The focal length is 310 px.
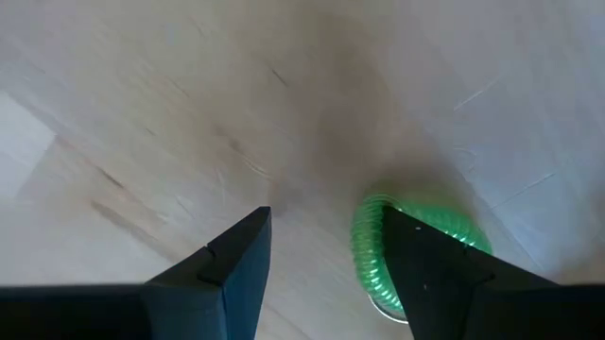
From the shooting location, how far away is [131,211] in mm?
112

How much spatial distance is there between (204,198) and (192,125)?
1.05 inches

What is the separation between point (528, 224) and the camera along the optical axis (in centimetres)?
10.0

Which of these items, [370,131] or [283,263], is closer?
[370,131]

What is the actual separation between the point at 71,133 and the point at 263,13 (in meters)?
0.075

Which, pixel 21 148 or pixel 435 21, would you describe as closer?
pixel 435 21

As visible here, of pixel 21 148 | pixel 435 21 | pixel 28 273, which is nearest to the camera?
pixel 435 21

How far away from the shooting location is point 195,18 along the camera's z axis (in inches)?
3.24

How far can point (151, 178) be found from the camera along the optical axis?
4.14 inches

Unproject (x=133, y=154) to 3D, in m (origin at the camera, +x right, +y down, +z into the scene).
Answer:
(-0.056, -0.004, 0.102)

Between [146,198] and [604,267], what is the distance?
6.34 inches

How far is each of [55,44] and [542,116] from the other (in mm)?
141

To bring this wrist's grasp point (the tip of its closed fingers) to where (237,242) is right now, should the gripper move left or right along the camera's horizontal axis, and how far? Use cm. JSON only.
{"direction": "left", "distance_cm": 2.6}

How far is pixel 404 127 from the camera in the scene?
0.090m

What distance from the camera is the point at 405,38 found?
0.080 m

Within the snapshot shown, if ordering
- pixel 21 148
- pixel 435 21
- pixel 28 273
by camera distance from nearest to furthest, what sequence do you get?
pixel 435 21
pixel 21 148
pixel 28 273

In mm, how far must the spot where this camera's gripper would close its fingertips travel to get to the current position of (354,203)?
12

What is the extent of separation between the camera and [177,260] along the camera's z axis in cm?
12.0

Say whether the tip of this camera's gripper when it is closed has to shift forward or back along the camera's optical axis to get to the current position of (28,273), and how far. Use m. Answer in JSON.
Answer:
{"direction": "forward", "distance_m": 0.022}

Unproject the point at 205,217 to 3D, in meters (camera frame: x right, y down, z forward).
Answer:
(-0.034, 0.018, 0.110)

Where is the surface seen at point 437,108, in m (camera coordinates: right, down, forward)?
(0.039, -0.017, 0.087)

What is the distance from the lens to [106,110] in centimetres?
9.6

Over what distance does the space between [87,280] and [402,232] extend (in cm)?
13.1

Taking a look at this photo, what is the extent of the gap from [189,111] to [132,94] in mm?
18

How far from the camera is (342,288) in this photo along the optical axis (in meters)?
0.119

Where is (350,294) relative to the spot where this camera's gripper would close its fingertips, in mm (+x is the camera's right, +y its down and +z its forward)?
(9, 31, 11)

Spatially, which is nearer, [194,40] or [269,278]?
[194,40]
